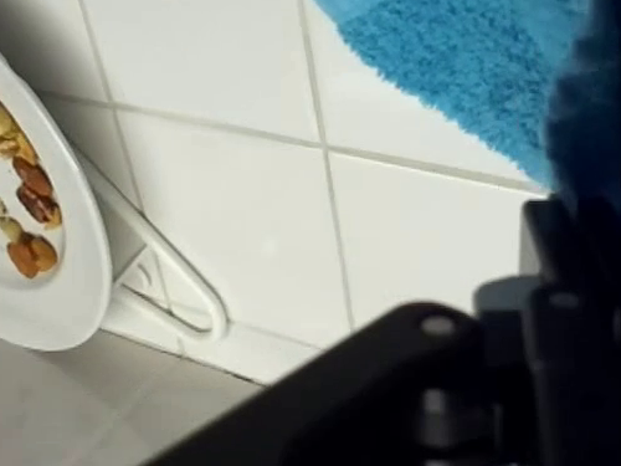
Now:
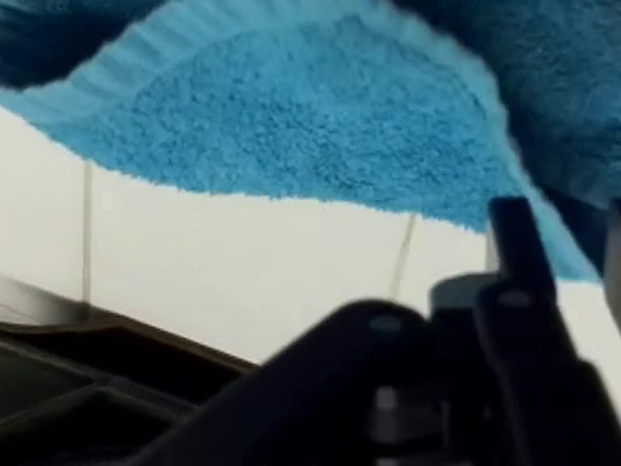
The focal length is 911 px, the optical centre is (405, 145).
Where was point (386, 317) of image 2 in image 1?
on the gripper
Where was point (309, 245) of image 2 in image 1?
out of view
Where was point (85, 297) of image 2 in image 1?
hidden
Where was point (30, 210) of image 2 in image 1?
hidden
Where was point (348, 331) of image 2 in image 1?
on the gripper
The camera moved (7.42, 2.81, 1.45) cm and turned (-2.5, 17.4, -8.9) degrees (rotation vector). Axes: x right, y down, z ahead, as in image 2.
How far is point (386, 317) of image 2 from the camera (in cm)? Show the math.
Same point in image 1: it moves with the camera, so can't triangulate
Depth ≈ 12.1 cm
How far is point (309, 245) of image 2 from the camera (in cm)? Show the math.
Same point in image 1: out of view, so can't triangulate
Depth ≈ 29.7 cm
